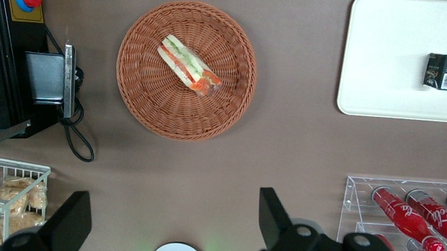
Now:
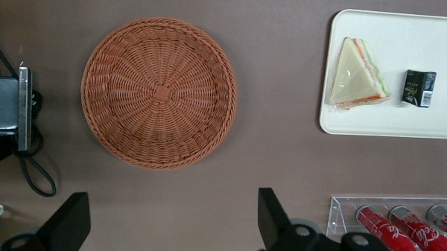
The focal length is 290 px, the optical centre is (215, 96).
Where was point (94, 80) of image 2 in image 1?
[127, 57]
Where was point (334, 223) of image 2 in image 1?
[348, 201]
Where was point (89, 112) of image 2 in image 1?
[123, 87]
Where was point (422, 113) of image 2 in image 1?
[443, 96]
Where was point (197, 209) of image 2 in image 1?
[218, 180]
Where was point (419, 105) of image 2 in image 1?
[440, 88]
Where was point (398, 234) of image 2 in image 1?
[411, 212]
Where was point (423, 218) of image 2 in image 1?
[441, 202]
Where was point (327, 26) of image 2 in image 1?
[347, 9]
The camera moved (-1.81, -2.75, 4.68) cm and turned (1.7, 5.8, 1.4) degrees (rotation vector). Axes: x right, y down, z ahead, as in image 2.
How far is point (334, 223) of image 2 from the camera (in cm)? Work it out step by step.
Match in image 1: (348, 201)
Lens distortion: small
With the camera's turn undone = (348, 201) rotated by (-1.7, -5.8, -1.4) degrees = (318, 204)
Shift in y = 204 - 223 = -19 px
Pixels from centre = 204 - 96 = 108 px
Depth = (focal length * move down - pixels from centre * move ahead) / shift = (290 * (-2.75) - 108 * 4.68) / (-19) = (-797.5 - 505.44) / (-19) = -1302.94 / (-19) = 68.6 cm
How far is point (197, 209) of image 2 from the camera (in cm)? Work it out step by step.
Match in image 1: (218, 180)
Lens distortion: small
With the camera's turn undone = (218, 180) rotated by (-1.7, -5.8, -1.4) degrees = (191, 190)
Shift in y = 190 - 209 = -19 px
Pixels from centre = 190 - 96 = 94 px
Depth = (focal length * move down - pixels from centre * move ahead) / shift = (290 * (-2.75) - 94 * 4.68) / (-19) = (-797.5 - 439.92) / (-19) = -1237.42 / (-19) = 65.1 cm
